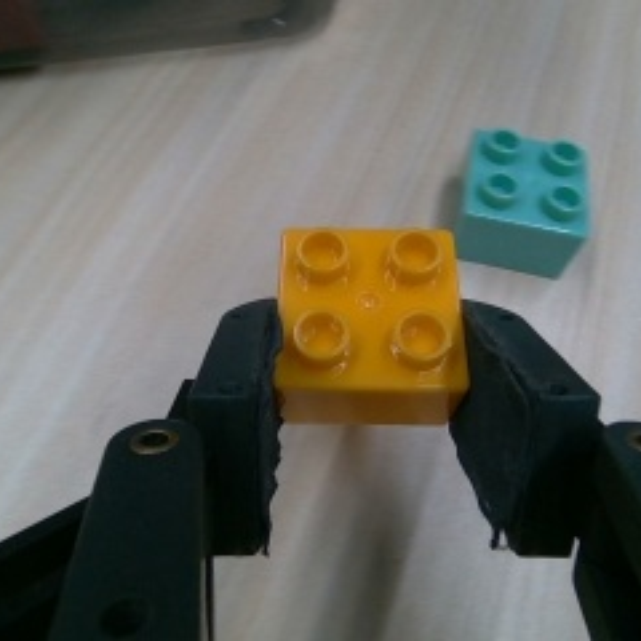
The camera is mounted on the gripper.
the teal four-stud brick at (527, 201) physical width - 32 millimetres
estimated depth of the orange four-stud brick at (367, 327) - 96 millimetres
